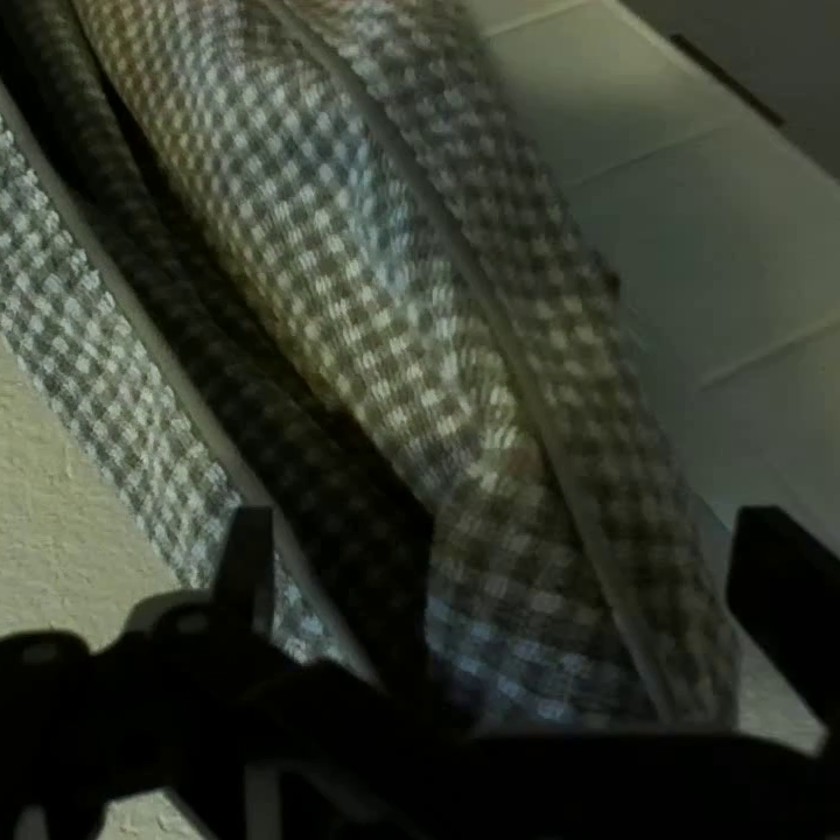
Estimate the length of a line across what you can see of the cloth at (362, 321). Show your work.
Real size ≈ 13.5 cm
Opposite edges: (98, 465), (566, 212)
Size in pixels = sqrt((566 - 98)^2 + (465 - 212)^2) = 532 px
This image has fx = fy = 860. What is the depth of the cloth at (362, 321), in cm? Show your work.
Distance from the camera = focal length * real size / size in pixels = 860 * 13.5 / 532 = 21.8 cm
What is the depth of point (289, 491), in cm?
21.3
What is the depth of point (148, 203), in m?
0.271
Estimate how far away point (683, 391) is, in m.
0.307
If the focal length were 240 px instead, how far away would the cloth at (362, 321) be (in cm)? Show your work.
Distance from the camera = focal length * real size / size in pixels = 240 * 13.5 / 532 = 6.1 cm
